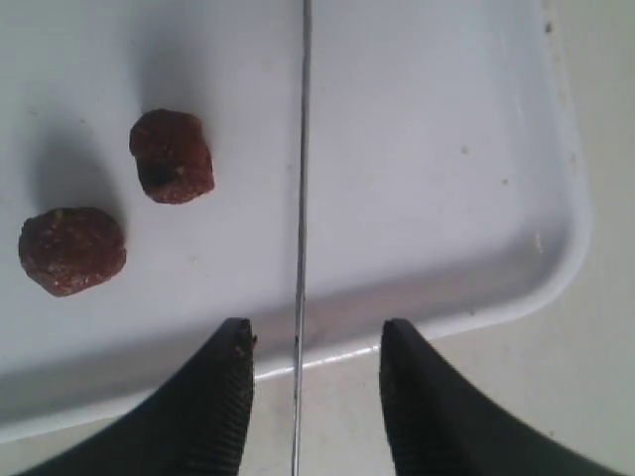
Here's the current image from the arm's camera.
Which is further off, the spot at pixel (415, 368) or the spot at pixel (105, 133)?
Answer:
The spot at pixel (105, 133).
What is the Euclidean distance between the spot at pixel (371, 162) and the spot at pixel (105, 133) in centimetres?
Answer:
Roughly 8.5 cm.
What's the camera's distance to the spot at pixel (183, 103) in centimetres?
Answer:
Roughly 15.4 cm.
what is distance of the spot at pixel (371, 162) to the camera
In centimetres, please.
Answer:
Roughly 15.9 cm.
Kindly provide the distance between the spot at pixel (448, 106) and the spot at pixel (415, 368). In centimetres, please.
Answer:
Roughly 9.4 cm.
